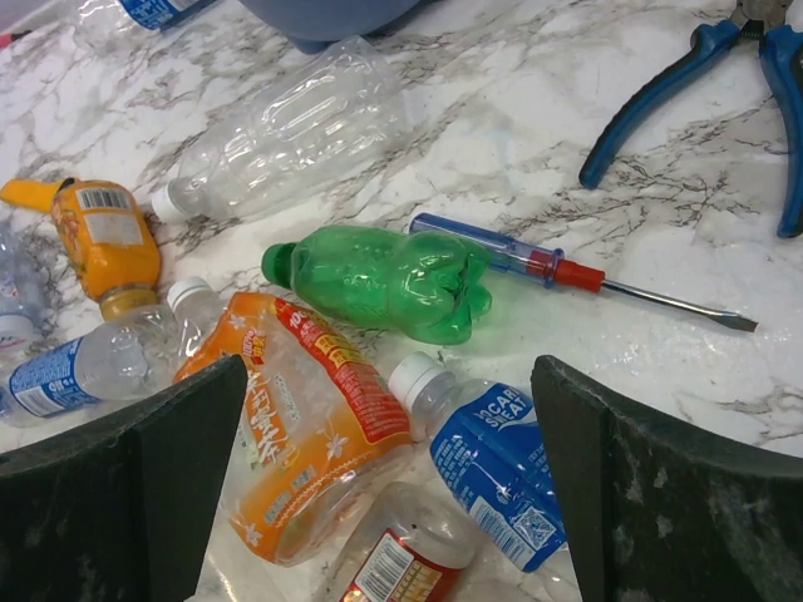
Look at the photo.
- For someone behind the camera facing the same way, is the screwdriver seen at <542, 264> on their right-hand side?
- yes
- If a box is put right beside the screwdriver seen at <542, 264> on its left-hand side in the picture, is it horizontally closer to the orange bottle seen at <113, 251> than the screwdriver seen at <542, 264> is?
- yes
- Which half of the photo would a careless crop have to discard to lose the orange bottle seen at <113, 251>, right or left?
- left
